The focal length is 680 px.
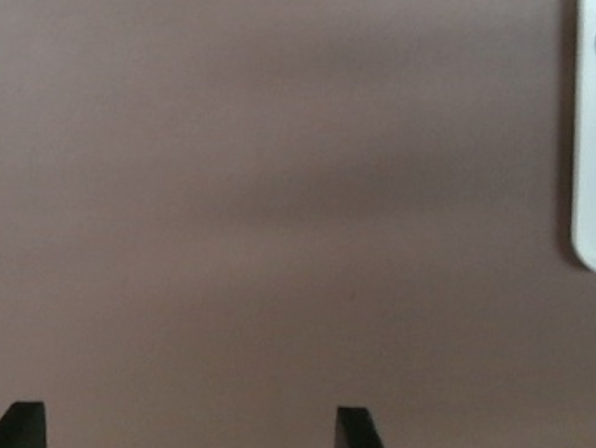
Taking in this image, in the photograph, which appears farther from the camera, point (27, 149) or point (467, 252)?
point (467, 252)

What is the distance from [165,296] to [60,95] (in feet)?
0.52

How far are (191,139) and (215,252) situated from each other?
3.28 inches

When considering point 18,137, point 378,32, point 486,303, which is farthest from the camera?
point 486,303

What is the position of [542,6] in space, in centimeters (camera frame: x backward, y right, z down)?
(-48.6, 17.0, -15.3)

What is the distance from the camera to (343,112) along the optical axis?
47.6cm

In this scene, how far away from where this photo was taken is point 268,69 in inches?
18.01

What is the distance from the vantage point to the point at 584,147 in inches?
20.35

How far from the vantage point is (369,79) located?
18.65 inches

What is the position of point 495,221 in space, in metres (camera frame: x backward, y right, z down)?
(-0.521, 0.146, -0.002)

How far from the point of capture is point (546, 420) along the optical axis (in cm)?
57.5

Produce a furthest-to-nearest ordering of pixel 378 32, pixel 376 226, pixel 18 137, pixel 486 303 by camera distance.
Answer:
pixel 486 303 > pixel 376 226 > pixel 378 32 > pixel 18 137

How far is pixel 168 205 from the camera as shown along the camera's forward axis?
467 millimetres

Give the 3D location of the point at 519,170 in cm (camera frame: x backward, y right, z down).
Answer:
(-51.4, 16.2, -4.0)

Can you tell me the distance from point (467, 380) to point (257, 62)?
0.30 metres

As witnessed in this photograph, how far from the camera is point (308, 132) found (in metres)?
0.47

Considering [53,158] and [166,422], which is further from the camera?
[166,422]

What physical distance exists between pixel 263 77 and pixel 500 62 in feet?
0.56

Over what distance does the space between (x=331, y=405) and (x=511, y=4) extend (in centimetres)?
32.1

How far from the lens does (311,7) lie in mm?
453

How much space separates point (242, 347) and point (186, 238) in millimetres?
94

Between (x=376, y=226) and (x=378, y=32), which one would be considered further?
(x=376, y=226)

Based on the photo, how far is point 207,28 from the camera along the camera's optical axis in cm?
44.2
